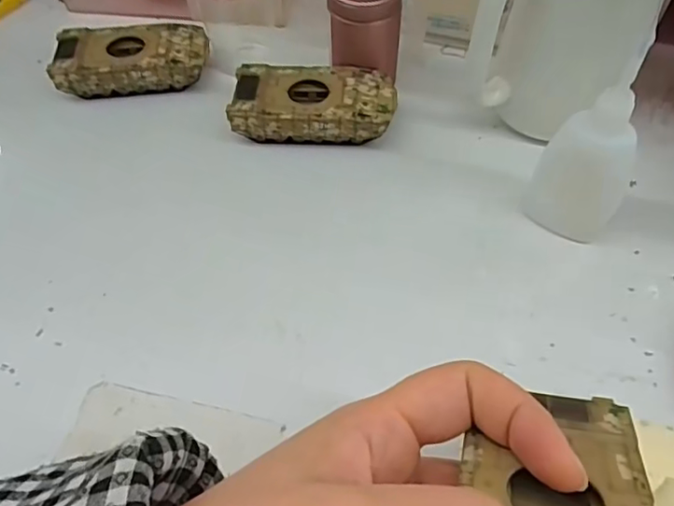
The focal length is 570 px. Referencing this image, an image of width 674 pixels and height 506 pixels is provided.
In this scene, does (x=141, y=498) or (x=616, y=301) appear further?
(x=616, y=301)

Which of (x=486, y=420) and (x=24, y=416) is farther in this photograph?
(x=24, y=416)

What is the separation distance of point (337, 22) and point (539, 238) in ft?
0.568

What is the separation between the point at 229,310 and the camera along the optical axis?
11.10 inches

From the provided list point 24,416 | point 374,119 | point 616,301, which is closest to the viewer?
point 24,416

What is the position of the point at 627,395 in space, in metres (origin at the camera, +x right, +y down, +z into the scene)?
(0.128, 0.063, 0.252)

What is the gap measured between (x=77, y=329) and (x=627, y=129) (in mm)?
272

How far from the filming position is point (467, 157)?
0.343 meters

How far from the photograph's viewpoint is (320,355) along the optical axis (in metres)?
0.264

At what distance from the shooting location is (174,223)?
31.4cm

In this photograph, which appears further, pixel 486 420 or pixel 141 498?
pixel 486 420

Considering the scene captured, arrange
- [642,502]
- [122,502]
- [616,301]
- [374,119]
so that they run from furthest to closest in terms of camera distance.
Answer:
[374,119], [616,301], [642,502], [122,502]

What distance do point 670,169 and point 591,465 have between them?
23.4cm

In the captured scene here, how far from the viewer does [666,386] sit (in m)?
0.252

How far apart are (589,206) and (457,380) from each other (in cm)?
15.4

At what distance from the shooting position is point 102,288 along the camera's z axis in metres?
0.288

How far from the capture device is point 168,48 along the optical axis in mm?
370

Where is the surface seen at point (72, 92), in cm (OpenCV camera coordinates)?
(-17.0, -10.3, 36.6)

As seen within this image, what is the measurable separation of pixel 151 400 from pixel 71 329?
0.059 m

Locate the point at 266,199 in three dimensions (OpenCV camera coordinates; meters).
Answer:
(-0.040, -0.030, 0.321)

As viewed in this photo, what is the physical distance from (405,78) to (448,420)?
273 millimetres

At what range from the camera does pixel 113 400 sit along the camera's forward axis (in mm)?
253

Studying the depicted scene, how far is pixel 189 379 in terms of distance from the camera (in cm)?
26.0
